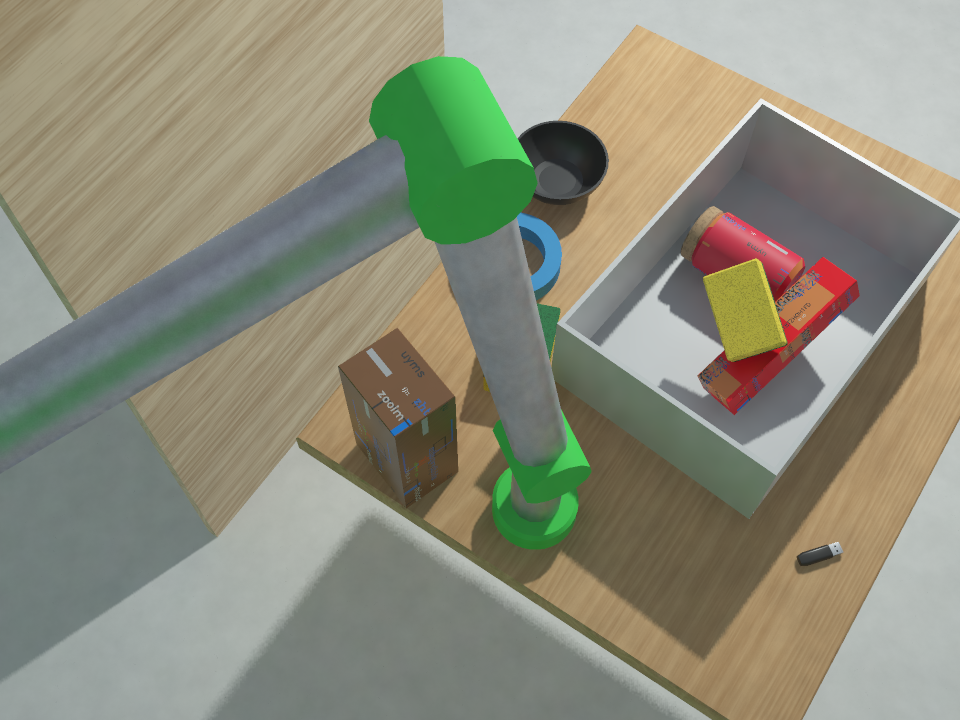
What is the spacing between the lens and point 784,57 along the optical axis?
2562 mm

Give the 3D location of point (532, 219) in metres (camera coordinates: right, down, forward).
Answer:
(0.061, -0.164, 1.302)

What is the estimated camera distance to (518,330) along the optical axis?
741mm

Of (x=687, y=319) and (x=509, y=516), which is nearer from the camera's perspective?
(x=509, y=516)

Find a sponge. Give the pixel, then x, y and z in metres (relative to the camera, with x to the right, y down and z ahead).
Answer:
(745,310), at (0.274, -0.051, 1.150)

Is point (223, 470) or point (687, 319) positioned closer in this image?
point (687, 319)

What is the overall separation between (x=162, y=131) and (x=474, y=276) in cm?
73.8

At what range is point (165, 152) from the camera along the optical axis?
1299 mm

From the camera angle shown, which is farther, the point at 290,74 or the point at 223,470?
the point at 223,470

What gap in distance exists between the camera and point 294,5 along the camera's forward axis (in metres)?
1.369

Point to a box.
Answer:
(799, 328)

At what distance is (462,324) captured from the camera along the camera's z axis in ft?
4.146

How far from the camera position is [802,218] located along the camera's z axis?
1.329m

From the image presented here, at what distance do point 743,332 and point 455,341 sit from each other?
1.039ft

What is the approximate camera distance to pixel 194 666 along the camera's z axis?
1913 mm

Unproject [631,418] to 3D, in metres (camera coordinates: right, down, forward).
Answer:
(0.159, 0.061, 1.170)

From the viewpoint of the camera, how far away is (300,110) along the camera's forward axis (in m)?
1.508

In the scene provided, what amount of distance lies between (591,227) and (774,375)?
0.943 feet

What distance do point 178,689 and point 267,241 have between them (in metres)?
1.514
